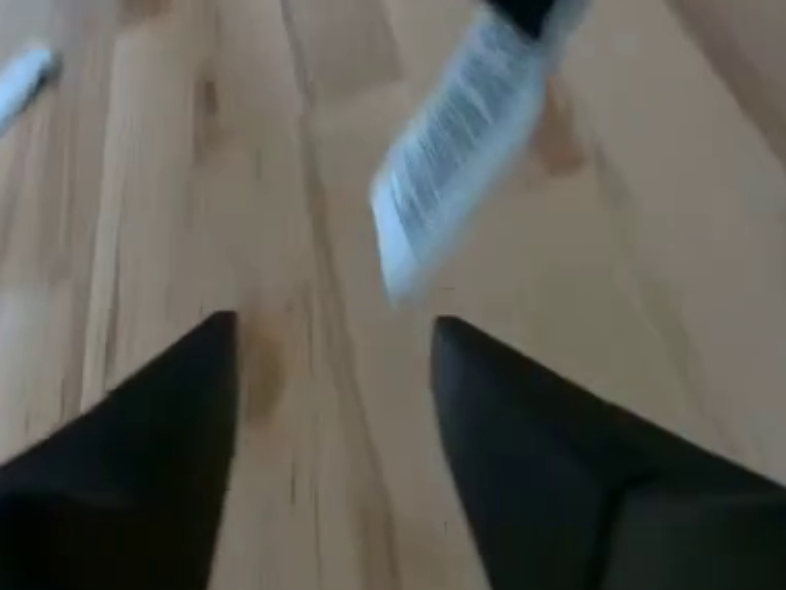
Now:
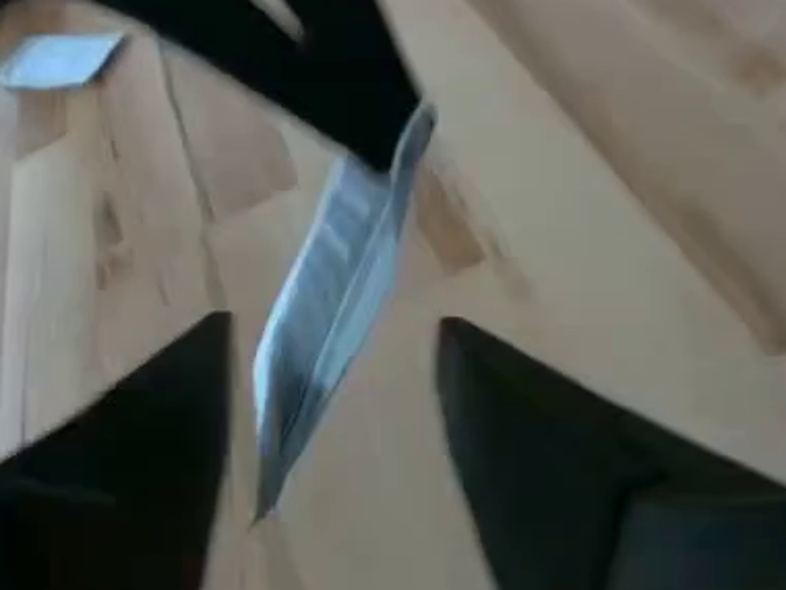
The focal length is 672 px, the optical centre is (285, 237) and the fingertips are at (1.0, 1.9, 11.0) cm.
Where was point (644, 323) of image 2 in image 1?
[740, 243]
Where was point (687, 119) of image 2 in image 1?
out of view
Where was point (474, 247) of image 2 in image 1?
[576, 151]
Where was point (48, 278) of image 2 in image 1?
[146, 145]
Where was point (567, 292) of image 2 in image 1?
[666, 205]
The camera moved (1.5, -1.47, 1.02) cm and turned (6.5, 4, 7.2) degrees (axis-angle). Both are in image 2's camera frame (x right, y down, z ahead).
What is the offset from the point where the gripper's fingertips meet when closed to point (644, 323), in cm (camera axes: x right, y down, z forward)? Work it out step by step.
In image 1: (740, 243)
Lens distortion: small
With the camera's turn undone = (740, 243) rotated by (-6.5, -4, -7.2) degrees = (678, 265)
Shift in y = 265 - 323 = -58 px
Pixels from centre = 265 - 237 = 28 px
Depth = (focal length * move down - pixels from centre * move ahead) / shift = (672 * (-1.47) - 28 * 1.02) / (-58) = (-987.84 - 28.56) / (-58) = -1016.4 / (-58) = 17.5 cm
Right of the camera = (x - centre x) * depth / focal length = (644 - 285) * 17.5 / 672 = 9.3 cm
Down from the camera = (y - centre y) * depth / focal length = (323 - 237) * 17.5 / 672 = 2.2 cm
Offset = (right, down, depth) - fingertips = (9.3, 2.2, 17.5) - (1.0, 1.9, 11.0) = (8.3, 0.3, 6.5) cm
Between the fingers? no
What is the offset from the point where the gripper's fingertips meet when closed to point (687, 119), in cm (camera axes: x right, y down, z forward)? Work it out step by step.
In image 1: out of view, so can't triangulate
Depth by eye ~ 19.7 cm
Right of the camera = (x - centre x) * depth / focal length = (687 - 285) * 19.7 / 672 = 11.8 cm
Down from the camera = (y - centre y) * depth / focal length = (119 - 237) * 19.7 / 672 = -3.5 cm
Offset = (right, down, depth) - fingertips = (11.8, -3.5, 19.7) - (1.0, 1.9, 11.0) = (10.8, -5.4, 8.7) cm
Between the fingers? no
